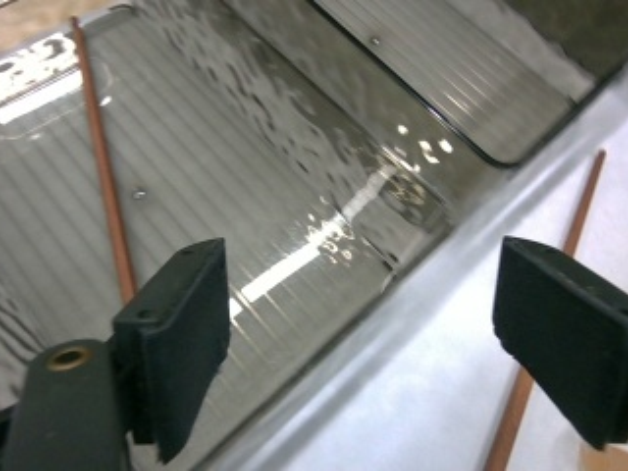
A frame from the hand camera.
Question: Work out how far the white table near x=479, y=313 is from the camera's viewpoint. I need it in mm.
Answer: approx. 220 millimeters

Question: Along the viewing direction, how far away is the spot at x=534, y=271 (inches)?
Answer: approx. 3.3 inches

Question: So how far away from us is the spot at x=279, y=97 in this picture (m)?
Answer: approx. 0.203 meters

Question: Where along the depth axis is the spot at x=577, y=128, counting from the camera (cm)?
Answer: approx. 27.3 centimeters

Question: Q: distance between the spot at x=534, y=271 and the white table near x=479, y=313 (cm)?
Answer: approx. 14.7 centimeters

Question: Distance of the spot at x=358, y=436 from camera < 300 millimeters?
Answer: yes

